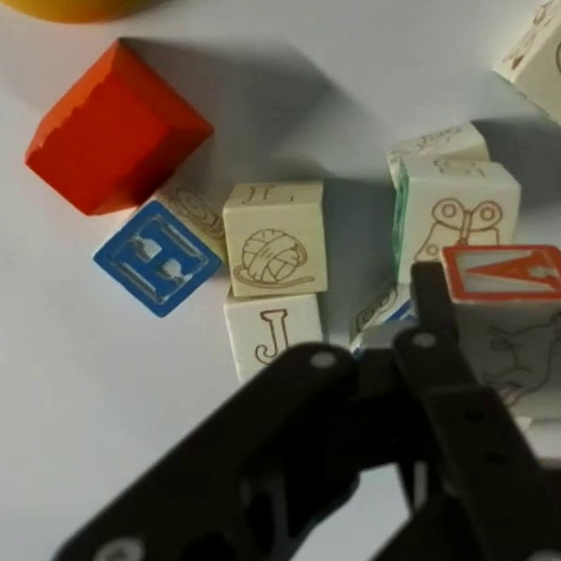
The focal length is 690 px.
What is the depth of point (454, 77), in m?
0.234
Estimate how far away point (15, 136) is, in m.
0.232
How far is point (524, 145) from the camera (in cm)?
24.4
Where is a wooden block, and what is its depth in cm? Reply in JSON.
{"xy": [122, 128], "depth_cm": 20.0}
